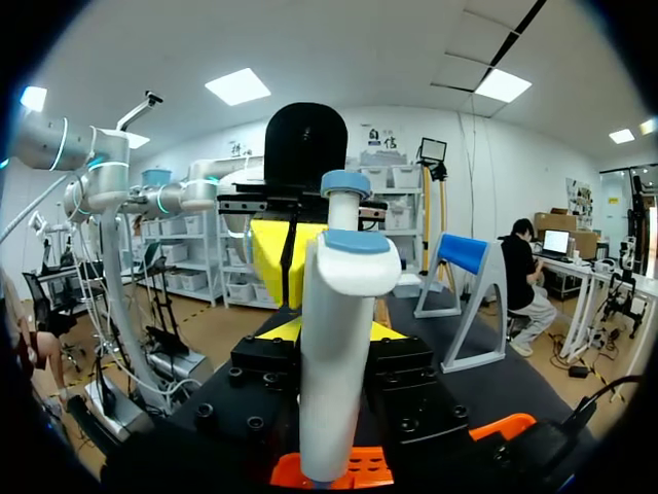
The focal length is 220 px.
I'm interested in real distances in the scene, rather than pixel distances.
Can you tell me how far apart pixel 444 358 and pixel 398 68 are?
2.419 meters

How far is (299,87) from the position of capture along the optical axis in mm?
2066

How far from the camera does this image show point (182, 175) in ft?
9.862

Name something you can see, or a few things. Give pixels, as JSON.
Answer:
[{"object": "white pipette", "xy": [335, 359]}]

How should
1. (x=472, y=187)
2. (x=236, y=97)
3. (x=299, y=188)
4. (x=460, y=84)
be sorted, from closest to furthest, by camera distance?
1. (x=299, y=188)
2. (x=460, y=84)
3. (x=236, y=97)
4. (x=472, y=187)

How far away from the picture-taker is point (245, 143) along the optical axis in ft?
9.214

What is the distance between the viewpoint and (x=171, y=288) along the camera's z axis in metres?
2.694

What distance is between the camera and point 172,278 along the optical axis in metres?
2.669

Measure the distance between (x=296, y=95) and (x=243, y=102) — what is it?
0.713m

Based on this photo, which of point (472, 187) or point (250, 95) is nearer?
point (250, 95)

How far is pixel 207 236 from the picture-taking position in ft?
7.941

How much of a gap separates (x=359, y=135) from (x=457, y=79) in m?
1.470

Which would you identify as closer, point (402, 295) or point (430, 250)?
point (402, 295)

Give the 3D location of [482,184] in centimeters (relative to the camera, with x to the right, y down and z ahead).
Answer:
(203.9, -75.8, 238.5)

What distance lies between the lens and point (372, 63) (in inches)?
62.98

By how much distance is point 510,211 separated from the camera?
2336 millimetres

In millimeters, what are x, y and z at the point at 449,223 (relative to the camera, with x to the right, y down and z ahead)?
(1491, -211, 2495)

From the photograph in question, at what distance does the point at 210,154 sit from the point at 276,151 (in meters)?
3.605
